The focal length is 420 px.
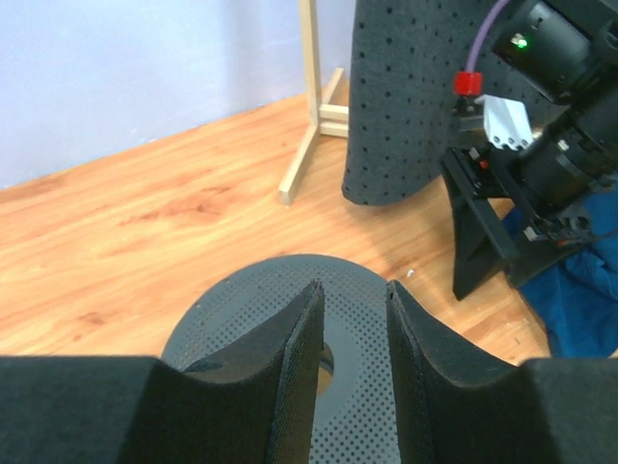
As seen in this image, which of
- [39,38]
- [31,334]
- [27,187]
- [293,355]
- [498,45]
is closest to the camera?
[293,355]

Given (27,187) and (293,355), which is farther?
(27,187)

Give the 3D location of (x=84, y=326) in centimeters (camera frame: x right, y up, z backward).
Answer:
(-21.0, -8.9, -41.8)

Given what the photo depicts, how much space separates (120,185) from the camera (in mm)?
540

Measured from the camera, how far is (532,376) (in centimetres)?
3.2

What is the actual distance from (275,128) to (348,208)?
0.180 m

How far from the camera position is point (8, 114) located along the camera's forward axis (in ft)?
1.633

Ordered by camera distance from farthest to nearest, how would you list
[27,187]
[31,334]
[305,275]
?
[27,187] > [31,334] > [305,275]

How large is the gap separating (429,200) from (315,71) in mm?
204

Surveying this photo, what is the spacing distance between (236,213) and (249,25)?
0.804 feet

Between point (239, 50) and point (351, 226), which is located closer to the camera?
point (351, 226)

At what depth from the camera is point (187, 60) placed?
1.770ft

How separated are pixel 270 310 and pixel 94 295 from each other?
0.211 m

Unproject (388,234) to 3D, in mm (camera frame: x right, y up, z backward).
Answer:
(88, -3, -456)

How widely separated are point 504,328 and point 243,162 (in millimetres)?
365

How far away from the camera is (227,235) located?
0.474 m

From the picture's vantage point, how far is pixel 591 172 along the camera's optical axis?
0.272 meters

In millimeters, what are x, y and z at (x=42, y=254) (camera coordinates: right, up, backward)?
(-283, -24, -479)

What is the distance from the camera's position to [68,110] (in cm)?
52.2

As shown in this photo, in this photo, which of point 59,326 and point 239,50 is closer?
point 59,326

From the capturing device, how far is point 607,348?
33.7 centimetres

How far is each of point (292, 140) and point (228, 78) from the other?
12.0 cm

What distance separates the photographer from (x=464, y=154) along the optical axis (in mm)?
329
